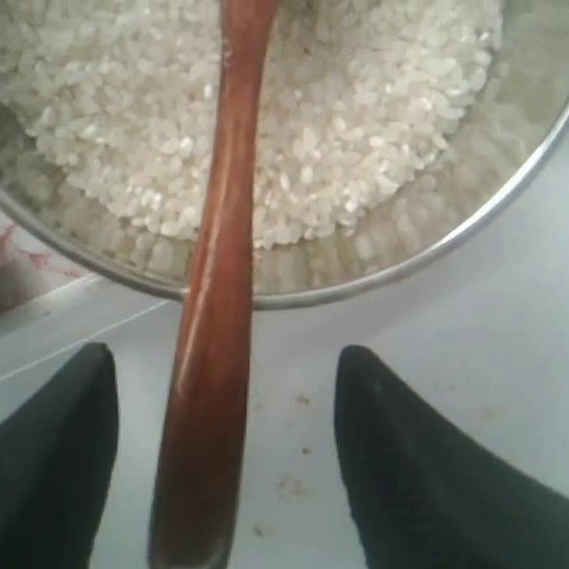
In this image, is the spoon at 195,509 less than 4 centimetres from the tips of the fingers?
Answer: yes
